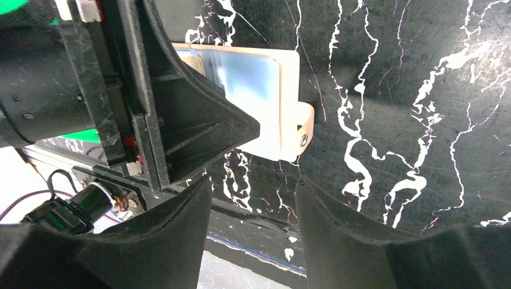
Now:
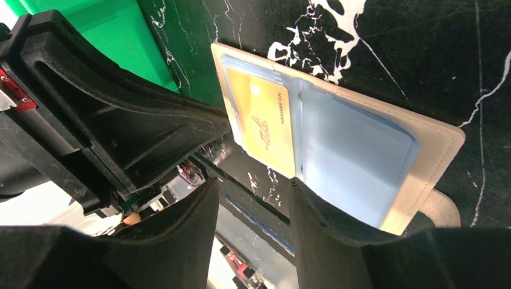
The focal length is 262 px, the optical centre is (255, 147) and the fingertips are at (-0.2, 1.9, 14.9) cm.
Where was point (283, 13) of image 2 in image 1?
[191, 8]
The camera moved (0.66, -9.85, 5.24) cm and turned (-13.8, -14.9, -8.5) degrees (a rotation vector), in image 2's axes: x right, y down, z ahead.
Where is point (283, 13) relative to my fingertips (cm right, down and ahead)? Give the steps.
Same point in image 1: (191, 8)
Lens distortion: small
With the camera's turn undone = (191, 8) rotated by (13.8, 14.9, 8.5) degrees = (285, -87)
Disparity in y = -87 - 13 = -100 px
Pixels from centre = -87 - 147 = -234 px
Depth = (focal length × move down - pixels from centre × move ahead) / disparity = (262 × (-9.85) - (-234) × 5.24) / (-100) = (-2580.7 - (-1226.16)) / (-100) = -1354.54 / (-100) = 13.5 cm
Right of the camera = (x - centre x) × depth / focal length = (283 - 255) × 13.5 / 262 = 1.4 cm
Down from the camera = (y - centre y) × depth / focal length = (13 - 147) × 13.5 / 262 = -6.9 cm
Offset = (right, down, depth) - fingertips = (1.4, -6.9, 13.5) - (-0.2, 1.9, 14.9) = (1.6, -8.8, -1.4) cm
If I closed now, would that point be between the fingertips? no
